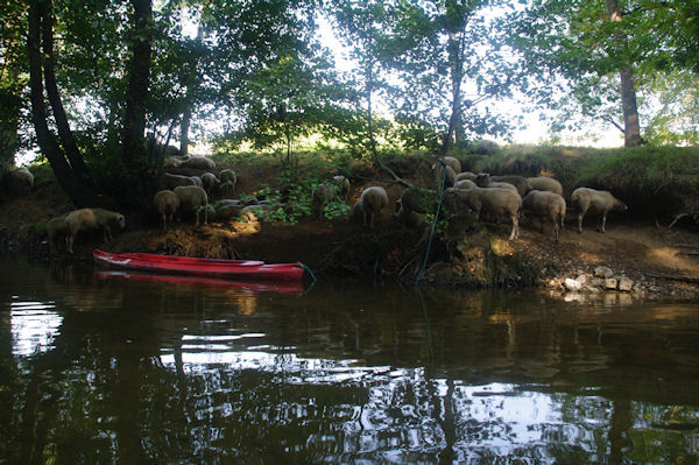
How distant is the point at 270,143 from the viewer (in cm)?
1416

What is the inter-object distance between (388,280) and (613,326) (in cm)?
580

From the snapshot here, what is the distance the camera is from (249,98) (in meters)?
12.4

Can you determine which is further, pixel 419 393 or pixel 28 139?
pixel 28 139

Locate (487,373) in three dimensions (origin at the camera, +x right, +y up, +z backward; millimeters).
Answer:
(1019, -1040, -3307)

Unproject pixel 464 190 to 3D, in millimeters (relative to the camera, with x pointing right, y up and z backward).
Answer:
(2826, 1033, -11031)

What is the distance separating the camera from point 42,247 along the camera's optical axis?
1504cm

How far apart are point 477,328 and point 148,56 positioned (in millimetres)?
11837

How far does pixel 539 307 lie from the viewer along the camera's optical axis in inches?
266

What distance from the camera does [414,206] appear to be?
11.5 meters

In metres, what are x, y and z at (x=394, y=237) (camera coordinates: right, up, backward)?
(1.11, -0.12, -11.13)

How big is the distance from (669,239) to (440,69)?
6.93 meters

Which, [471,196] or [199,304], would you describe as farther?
[471,196]

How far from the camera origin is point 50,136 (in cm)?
1313

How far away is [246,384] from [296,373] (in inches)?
15.7

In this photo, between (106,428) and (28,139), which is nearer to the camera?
(106,428)

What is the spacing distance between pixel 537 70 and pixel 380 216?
5499 mm

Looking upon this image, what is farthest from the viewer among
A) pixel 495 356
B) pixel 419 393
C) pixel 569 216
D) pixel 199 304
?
pixel 569 216

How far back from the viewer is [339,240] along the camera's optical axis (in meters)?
11.9

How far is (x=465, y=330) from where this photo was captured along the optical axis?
488cm

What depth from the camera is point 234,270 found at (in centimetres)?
980

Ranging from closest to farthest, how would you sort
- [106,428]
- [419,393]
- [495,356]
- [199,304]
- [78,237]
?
[106,428] < [419,393] < [495,356] < [199,304] < [78,237]

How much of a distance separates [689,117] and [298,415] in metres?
33.7
